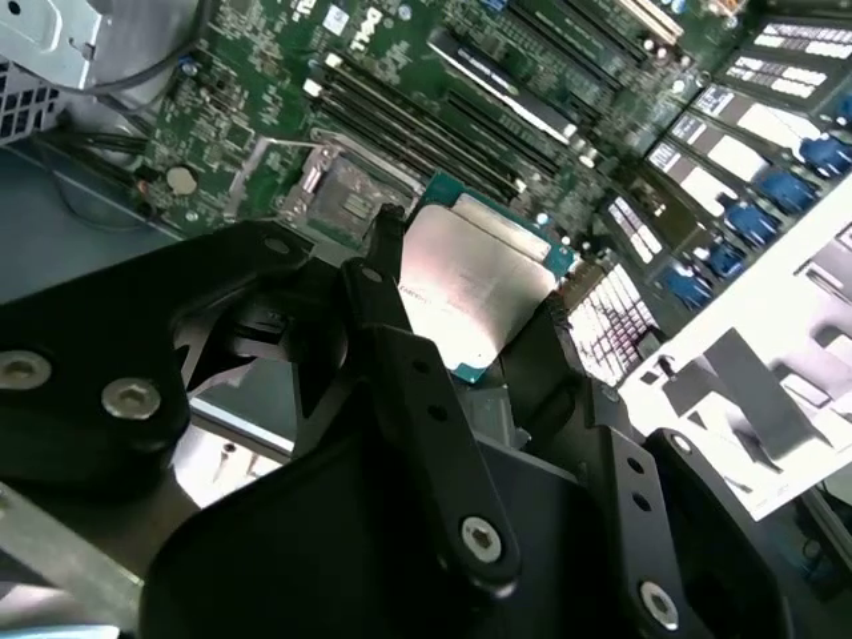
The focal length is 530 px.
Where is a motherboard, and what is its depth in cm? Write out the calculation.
Pixel: (314, 112)
Edges: (157, 125), (668, 125)
Apparent size = 668 - 157 = 511 px
Actual size ≈ 33.7 cm
Depth = focal length * actual size / apparent size = 530 * 33.7 / 511 = 35.0 cm
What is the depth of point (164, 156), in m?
0.363
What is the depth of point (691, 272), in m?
0.268
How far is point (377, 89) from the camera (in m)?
0.332
